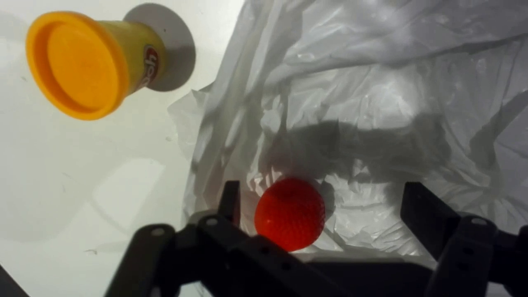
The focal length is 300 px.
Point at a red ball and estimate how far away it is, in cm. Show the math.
Position in the image: (290, 214)
Edge pixels: (262, 195), (322, 230)
Size in pixels = sqrt((322 - 262)^2 + (230 - 195)^2) = 69 px
Physical size: about 4.2 cm
Depth = focal length * physical size / size in pixels = 300 * 4.2 / 69 = 18.3 cm
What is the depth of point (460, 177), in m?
0.170
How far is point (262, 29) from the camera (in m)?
0.148
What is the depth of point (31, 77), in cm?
22.1
